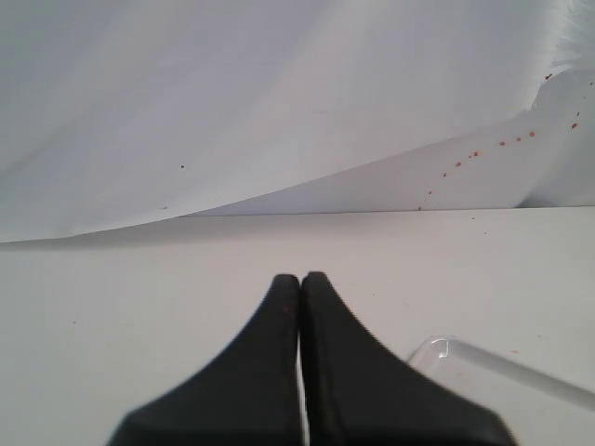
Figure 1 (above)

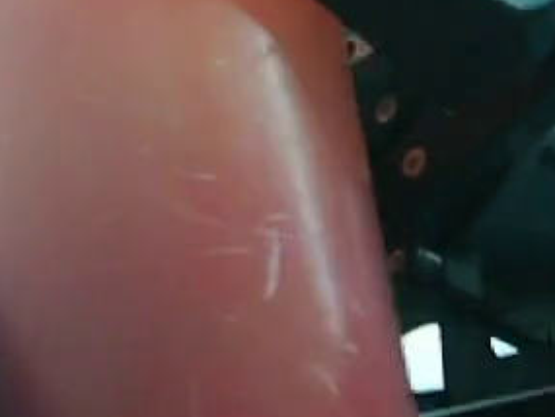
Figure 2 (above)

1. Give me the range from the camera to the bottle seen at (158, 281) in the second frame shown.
10.4 cm
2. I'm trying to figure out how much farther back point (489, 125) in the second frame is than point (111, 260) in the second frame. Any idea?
4.9 cm
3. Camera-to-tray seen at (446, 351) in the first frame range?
42.4 cm
